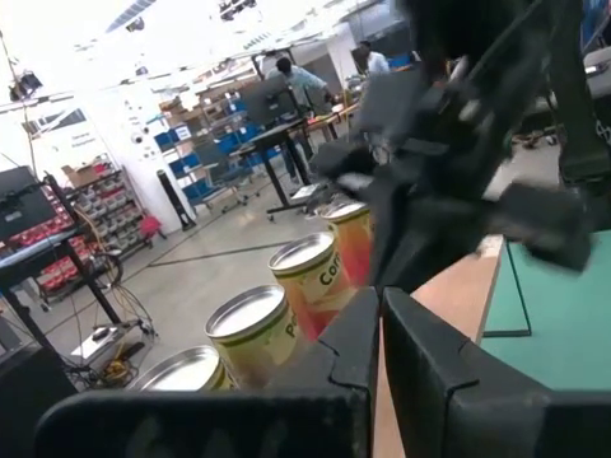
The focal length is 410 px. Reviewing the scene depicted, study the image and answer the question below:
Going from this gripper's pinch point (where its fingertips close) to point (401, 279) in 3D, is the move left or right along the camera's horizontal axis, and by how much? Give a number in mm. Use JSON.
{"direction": "right", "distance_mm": 38}

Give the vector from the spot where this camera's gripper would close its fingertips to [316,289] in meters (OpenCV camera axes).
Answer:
(-0.009, 0.034, 0.263)

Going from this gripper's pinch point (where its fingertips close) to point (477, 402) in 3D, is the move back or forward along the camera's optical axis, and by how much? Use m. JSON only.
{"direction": "back", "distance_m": 0.060}

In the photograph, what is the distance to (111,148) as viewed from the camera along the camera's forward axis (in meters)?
5.60

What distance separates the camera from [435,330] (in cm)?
7.7

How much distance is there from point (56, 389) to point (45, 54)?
4179 millimetres

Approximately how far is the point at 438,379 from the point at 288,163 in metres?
5.15

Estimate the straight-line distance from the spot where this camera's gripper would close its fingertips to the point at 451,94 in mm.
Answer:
133

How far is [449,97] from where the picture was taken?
19.5 cm

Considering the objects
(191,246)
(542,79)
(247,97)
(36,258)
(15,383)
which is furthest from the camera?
(191,246)

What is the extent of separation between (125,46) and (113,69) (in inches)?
14.16

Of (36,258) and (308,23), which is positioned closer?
(36,258)

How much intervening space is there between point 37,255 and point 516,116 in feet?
10.90

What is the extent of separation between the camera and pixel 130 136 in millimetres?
5705

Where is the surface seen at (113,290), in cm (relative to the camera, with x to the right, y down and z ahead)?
(-163.9, 53.4, 369.7)

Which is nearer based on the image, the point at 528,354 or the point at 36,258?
the point at 528,354

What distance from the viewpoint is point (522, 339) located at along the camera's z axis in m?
0.49

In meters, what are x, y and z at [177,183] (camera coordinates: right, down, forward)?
(-1.730, -0.617, 5.822)

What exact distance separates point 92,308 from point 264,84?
2.76 m

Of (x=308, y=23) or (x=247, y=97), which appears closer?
(x=247, y=97)

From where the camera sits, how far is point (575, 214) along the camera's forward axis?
7.12 inches

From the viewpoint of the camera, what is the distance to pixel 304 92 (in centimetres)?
487.8

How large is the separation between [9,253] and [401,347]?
382.4 centimetres

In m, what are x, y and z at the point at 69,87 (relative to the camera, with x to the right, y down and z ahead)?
(-2.834, -1.715, 5.234)

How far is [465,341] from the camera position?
72 millimetres

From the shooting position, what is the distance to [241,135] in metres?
5.85

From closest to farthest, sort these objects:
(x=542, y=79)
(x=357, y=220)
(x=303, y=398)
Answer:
(x=303, y=398)
(x=542, y=79)
(x=357, y=220)
